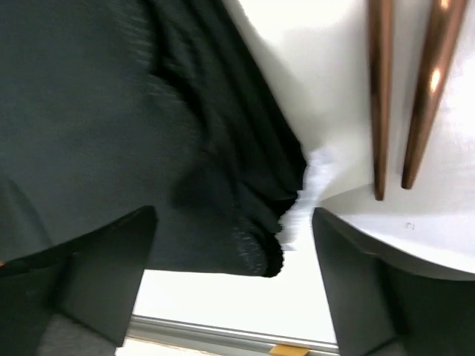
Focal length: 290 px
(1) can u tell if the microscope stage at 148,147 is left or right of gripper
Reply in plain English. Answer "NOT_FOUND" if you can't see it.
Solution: NOT_FOUND
